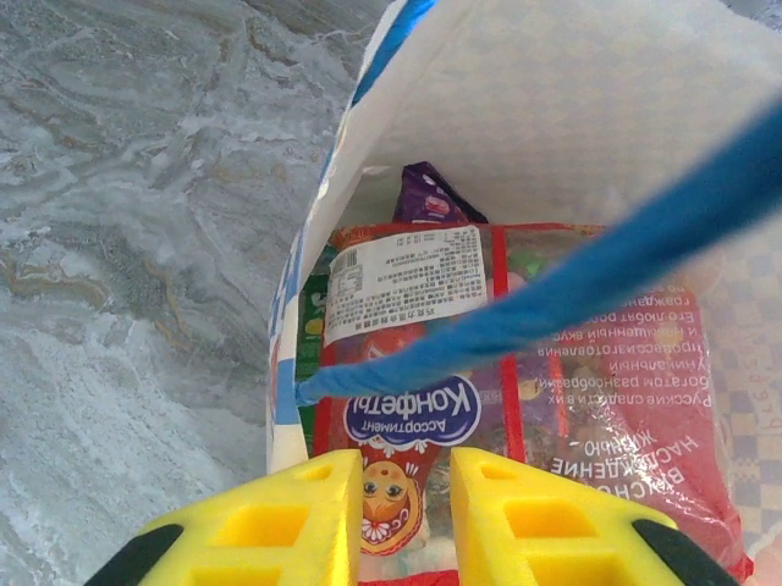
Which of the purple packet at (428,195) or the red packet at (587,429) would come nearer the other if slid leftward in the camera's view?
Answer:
The red packet.
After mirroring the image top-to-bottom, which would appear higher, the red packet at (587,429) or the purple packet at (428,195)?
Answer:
The red packet.
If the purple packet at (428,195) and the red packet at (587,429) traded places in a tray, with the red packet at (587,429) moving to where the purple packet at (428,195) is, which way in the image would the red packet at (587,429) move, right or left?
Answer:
Left.
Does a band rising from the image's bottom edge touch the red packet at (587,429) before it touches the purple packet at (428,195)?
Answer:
Yes.
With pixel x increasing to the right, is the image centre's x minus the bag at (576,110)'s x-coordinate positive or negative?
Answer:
Negative.
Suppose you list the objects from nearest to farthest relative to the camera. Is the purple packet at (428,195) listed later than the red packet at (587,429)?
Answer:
Yes.
